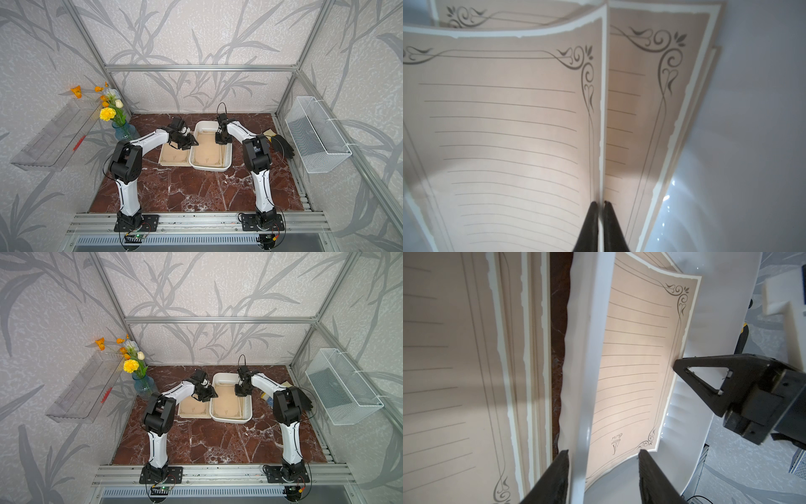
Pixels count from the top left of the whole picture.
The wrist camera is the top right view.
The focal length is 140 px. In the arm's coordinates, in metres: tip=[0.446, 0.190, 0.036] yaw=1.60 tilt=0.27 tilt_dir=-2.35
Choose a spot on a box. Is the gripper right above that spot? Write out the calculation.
Box: at (667, 197)
Going straight down, the gripper lands at: (604, 194)
Error right in the image ≈ 0.047 m
Error up in the image ≈ 0.000 m
Image right, in the arm's axes = (cos(yaw), sin(yaw)) = (cos(1.60), sin(1.60)) = (-0.029, 1.000)
Image up, in the arm's axes = (-sin(yaw), cos(yaw)) = (-1.000, -0.029)
Move = error right · image right + error up · image up = 0.047 · (-0.029, 1.000) + 0.000 · (-1.000, -0.029) = (-0.001, 0.047) m
New position = tip + move = (0.446, 0.190) + (-0.001, 0.047) = (0.445, 0.237) m
Distance to move = √((-0.001)² + 0.047²) = 0.047 m
Lined up (within 0.02 m)? 0.047 ≥ 0.02, so no
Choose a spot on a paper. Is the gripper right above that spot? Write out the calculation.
Paper: at (511, 135)
Going straight down, the gripper lands at: (604, 194)
Error right in the image ≈ -0.076 m
Error up in the image ≈ 0.037 m
Image right, in the arm's axes = (cos(yaw), sin(yaw)) = (cos(1.60), sin(1.60)) = (-0.029, 1.000)
Image up, in the arm's axes = (-sin(yaw), cos(yaw)) = (-1.000, -0.029)
Move = error right · image right + error up · image up = -0.076 · (-0.029, 1.000) + 0.037 · (-1.000, -0.029) = (-0.035, -0.077) m
New position = tip + move = (0.446, 0.190) + (-0.035, -0.077) = (0.411, 0.113) m
Distance to move = √((-0.035)² + (-0.077)²) = 0.085 m
Lined up (within 0.02 m)? 0.085 ≥ 0.02, so no
